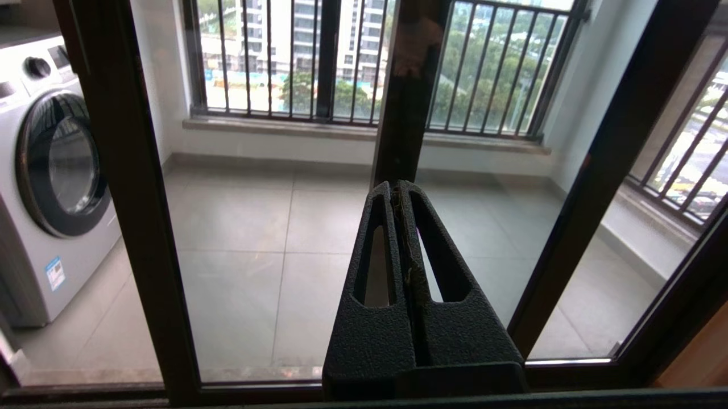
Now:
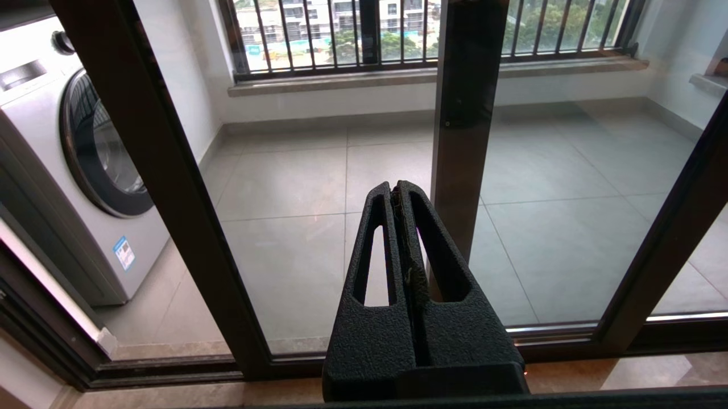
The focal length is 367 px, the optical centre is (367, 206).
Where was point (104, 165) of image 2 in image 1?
[52, 183]
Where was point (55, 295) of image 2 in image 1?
out of view
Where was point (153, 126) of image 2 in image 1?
[139, 172]
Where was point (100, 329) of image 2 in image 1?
[15, 351]
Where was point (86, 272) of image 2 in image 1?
[8, 291]
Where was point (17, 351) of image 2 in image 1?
out of view
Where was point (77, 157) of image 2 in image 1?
[28, 174]
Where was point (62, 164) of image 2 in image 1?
[11, 179]
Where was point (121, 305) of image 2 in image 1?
[40, 328]
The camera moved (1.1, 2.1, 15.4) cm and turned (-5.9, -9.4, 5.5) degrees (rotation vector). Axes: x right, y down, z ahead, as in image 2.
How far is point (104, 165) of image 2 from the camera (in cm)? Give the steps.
In image 1: (52, 183)
Lens distortion: small
With the camera's turn undone = (52, 183) rotated by (5.9, 9.4, -5.5) degrees = (140, 174)
Shift in x = 140 - 104 = 36 px
Pixels from centre = 140 - 367 = -227 px
Depth = (focal length * move right - pixels from centre * move ahead) / shift = (367 * 1.1 - (-227) * 15.4) / 36 = (403.7 - (-3495.8)) / 36 = 3899.5 / 36 = 108.3 cm
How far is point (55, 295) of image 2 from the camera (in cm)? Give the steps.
In image 1: out of view, so can't triangulate
Depth by eye ≈ 93.5 cm
